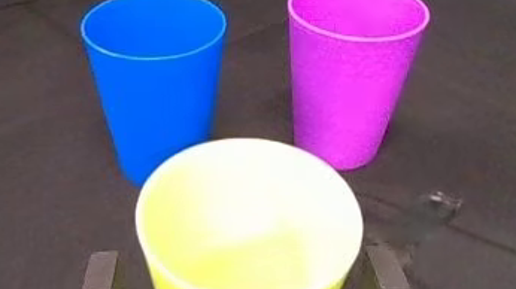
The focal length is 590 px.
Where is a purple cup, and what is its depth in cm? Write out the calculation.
Pixel: (355, 67)
Edges: (289, 48), (402, 91)
Apparent size = √((402 − 289)² + (91 − 48)²) = 121 px
Real size ≈ 5.7 cm
Depth = focal length × real size ÷ apparent size = 590 × 5.7 ÷ 121 = 27.8 cm
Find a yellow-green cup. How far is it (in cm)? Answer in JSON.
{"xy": [248, 277], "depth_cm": 20.3}
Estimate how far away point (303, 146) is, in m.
0.305
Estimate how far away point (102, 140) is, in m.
0.322
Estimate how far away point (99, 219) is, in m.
0.274
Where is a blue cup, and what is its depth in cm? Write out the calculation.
Pixel: (154, 85)
Edges: (100, 99), (222, 63)
Apparent size = √((222 − 100)² + (99 − 63)²) = 127 px
Real size ≈ 5.6 cm
Depth = focal length × real size ÷ apparent size = 590 × 5.6 ÷ 127 = 26.0 cm
